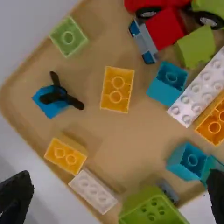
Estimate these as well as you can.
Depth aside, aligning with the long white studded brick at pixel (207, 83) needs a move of 3.9 inches to the right and 0.5 inches up.
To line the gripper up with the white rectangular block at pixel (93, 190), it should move 1.5 inches to the left and 5.2 inches down.
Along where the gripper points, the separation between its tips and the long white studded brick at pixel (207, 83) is 5.0 inches.
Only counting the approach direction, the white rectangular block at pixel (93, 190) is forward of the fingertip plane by 4.2 inches.
